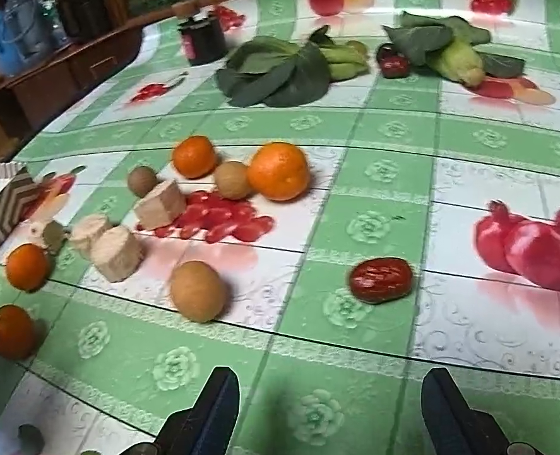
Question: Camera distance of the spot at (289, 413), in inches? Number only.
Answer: 5.4

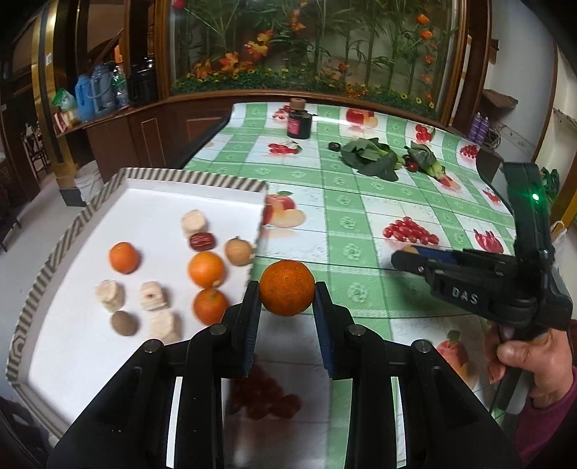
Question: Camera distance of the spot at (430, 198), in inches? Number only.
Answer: 13.6

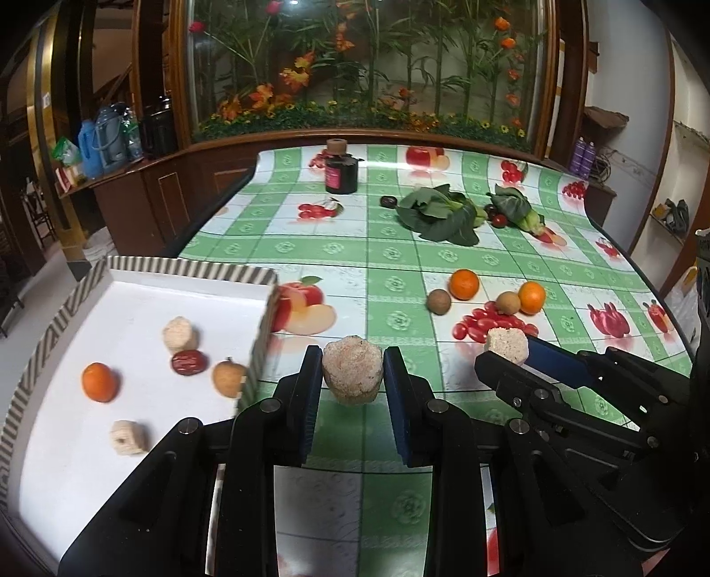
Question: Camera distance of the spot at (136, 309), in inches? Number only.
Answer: 8.3

